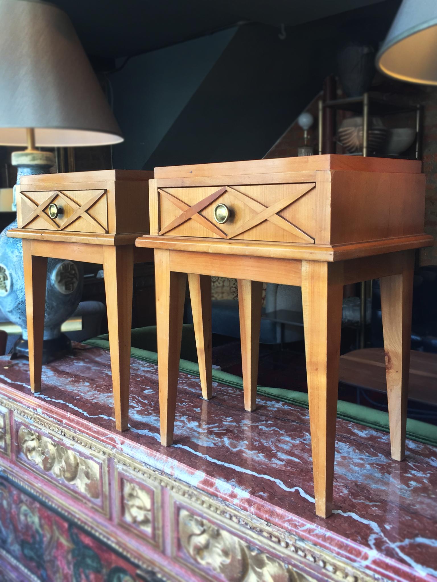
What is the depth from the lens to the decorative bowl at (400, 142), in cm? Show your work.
Edges: (387, 141), (414, 141)
Real span parallel to the image plane ≈ 20.2 cm
Apparent span = 414 − 387 = 27 px
Focal length ≈ 520 px
Distance from the camera = focal length × real span ÷ apparent span = 520 × 20.2 ÷ 27 = 389.0 cm
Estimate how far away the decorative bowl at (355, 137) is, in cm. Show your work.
Edges: (337, 133), (387, 133)
Real span parallel to the image plane ≈ 36.6 cm
Apparent span = 387 − 337 = 50 px
Distance from the camera = focal length × real span ÷ apparent span = 520 × 36.6 ÷ 50 = 380.6 cm
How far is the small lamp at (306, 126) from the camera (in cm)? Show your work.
Edges: (305, 111), (305, 156)
Real span parallel to the image plane ≈ 38.4 cm
Apparent span = 156 − 111 = 45 px
Distance from the camera = focal length × real span ÷ apparent span = 520 × 38.4 ÷ 45 = 443.7 cm
